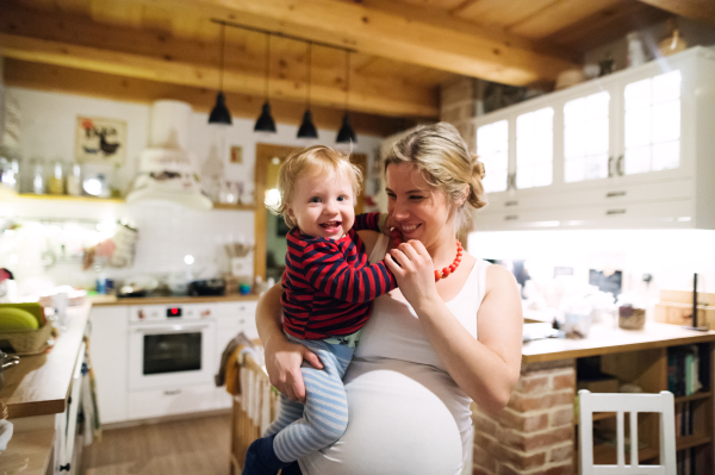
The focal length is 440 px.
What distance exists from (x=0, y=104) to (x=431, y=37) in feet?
11.4

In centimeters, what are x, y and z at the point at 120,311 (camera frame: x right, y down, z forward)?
(-192, 60, 360)

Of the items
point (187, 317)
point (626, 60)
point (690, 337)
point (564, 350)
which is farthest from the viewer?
point (187, 317)

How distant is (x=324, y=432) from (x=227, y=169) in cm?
404

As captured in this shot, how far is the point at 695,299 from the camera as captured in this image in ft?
8.21

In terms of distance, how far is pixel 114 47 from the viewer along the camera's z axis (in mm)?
3439

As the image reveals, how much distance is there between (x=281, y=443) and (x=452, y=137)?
86cm

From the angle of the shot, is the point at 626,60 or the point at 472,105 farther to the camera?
the point at 472,105

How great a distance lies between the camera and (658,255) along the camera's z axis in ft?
9.32

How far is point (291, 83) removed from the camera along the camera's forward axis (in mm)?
4020

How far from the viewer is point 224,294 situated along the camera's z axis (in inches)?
164

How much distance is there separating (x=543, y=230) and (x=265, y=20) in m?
2.30

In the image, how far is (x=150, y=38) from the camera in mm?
3547

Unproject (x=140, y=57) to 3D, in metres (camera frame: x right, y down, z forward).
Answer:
(-1.71, -1.42, 3.50)

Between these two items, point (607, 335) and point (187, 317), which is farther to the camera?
point (187, 317)

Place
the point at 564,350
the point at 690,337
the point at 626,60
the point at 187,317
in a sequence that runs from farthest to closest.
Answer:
the point at 187,317, the point at 626,60, the point at 690,337, the point at 564,350

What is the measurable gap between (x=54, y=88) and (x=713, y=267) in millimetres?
5246

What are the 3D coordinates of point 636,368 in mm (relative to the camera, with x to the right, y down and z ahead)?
(1569, 736, 2490)

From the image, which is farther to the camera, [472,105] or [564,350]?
[472,105]

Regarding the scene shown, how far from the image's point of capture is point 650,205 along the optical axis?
8.21 ft

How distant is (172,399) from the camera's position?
3775 mm

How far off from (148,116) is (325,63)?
5.93 feet

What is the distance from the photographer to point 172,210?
4379 mm
